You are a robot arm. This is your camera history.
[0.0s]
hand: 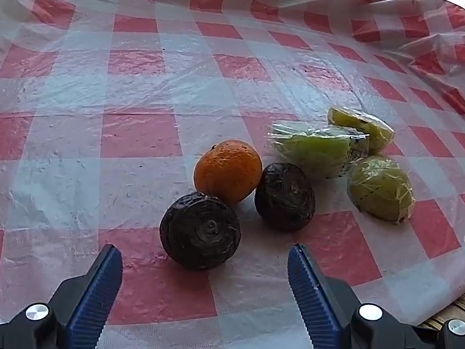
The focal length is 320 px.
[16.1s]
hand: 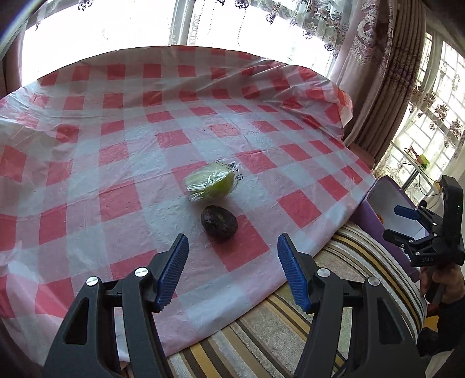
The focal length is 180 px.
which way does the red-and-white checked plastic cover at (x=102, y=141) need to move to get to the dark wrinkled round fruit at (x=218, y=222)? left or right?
right
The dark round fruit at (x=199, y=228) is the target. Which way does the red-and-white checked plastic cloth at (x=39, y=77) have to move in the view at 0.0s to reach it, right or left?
right
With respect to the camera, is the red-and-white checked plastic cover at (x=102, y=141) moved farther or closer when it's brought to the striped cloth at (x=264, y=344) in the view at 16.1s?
closer
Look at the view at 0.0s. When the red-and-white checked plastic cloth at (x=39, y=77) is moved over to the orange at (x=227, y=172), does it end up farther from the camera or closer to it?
closer
